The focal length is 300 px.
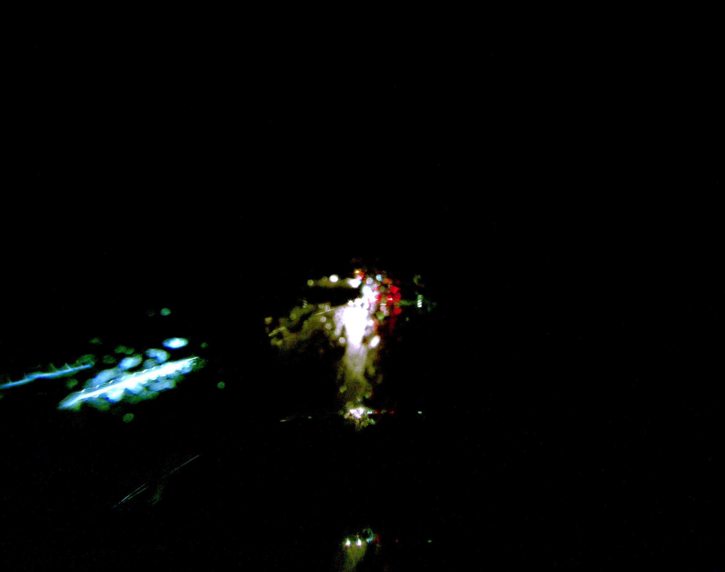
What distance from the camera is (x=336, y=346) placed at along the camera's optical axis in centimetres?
882

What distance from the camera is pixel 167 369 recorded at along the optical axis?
422 cm

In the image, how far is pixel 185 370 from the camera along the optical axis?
3.92m

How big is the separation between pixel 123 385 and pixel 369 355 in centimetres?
470

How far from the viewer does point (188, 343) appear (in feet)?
13.8

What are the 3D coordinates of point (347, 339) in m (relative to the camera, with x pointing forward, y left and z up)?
(10.38, 0.51, -1.84)

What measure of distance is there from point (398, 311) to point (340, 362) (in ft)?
59.7

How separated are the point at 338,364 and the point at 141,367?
11.9 feet

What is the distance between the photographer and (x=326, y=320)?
24897 millimetres

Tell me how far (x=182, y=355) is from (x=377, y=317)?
20.8m

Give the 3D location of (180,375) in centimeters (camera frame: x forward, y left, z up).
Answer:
(422, 252, -123)

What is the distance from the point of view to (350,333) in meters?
11.8

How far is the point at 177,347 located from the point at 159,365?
0.31 meters

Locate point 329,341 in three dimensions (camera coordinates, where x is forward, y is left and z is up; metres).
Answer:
(9.54, 1.07, -1.77)

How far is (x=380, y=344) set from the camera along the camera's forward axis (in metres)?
8.87

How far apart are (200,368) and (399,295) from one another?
2072cm

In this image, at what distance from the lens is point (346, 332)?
11821 millimetres

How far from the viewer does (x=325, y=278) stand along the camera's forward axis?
25.0m
